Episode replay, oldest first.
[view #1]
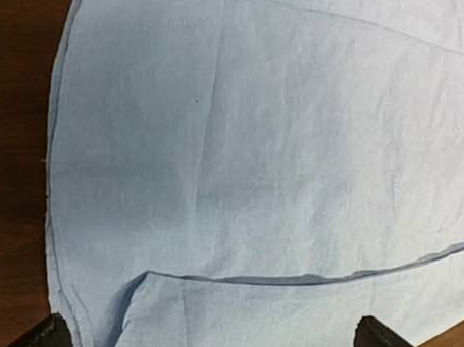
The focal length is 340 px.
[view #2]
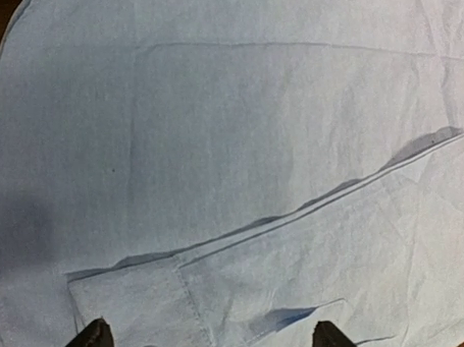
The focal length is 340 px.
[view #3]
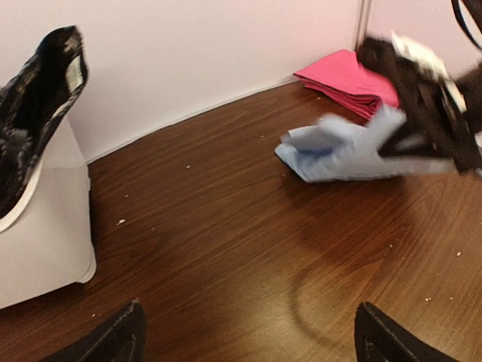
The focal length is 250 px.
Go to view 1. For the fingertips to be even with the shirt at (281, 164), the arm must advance 11.3 cm.
